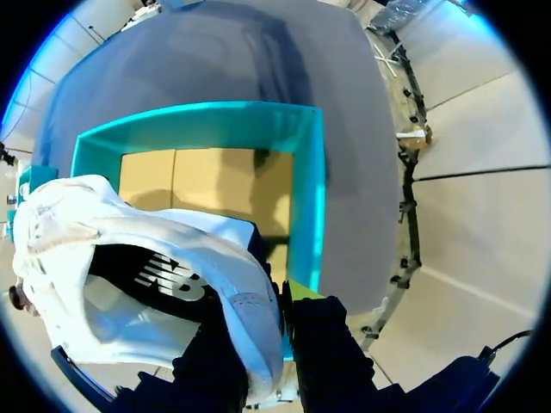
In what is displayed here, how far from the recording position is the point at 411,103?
1.143 meters

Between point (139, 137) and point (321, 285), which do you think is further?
point (321, 285)

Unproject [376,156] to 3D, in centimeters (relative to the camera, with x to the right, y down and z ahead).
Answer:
(20.9, -11.1, 31.6)

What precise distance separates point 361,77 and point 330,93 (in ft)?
0.383

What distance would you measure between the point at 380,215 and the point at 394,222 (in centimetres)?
4.5

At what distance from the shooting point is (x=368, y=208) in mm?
319

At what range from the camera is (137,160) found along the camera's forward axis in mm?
282

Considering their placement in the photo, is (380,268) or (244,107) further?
(380,268)

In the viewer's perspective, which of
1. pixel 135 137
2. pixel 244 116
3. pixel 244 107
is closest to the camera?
pixel 244 107

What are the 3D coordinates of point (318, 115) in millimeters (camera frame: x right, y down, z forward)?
(46, -98, 166)

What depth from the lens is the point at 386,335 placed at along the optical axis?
3.294 ft

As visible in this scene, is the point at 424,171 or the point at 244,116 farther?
the point at 424,171

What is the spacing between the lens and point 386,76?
1.109m

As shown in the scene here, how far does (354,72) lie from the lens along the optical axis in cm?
30.7

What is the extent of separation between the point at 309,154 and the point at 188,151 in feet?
0.733

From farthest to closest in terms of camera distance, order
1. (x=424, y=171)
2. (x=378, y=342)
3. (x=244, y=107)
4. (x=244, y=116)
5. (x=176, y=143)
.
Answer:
(x=378, y=342)
(x=424, y=171)
(x=176, y=143)
(x=244, y=116)
(x=244, y=107)

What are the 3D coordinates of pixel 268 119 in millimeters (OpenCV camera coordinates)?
(-6, -105, 189)

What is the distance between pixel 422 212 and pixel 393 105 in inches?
36.89

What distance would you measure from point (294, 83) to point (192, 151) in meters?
0.238

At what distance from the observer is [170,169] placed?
28.9cm

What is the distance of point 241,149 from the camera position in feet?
0.977

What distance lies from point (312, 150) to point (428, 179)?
119.7 cm

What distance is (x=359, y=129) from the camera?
0.311m
